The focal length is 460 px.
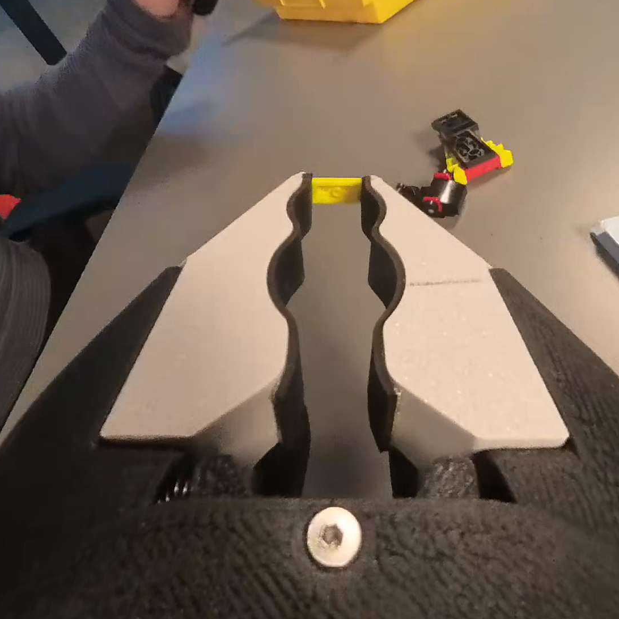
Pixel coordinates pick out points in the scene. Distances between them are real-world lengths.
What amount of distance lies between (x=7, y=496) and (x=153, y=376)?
0.072ft

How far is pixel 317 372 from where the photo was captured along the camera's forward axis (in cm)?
20.0

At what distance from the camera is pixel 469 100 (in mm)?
268

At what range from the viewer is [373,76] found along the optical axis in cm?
33.7

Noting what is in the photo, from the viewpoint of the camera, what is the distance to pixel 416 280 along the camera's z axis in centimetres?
9.1

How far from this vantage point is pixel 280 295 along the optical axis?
10.7 centimetres

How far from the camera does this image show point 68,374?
79mm

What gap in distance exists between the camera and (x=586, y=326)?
163mm

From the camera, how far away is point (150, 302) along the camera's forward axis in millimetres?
91

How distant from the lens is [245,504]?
59 mm

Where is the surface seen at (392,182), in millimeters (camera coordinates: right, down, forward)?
(49, -75, 252)

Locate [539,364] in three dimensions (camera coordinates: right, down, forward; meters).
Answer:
(0.038, 0.008, 0.075)

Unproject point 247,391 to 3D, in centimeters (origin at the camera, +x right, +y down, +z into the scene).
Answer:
(-0.9, 1.1, 7.5)
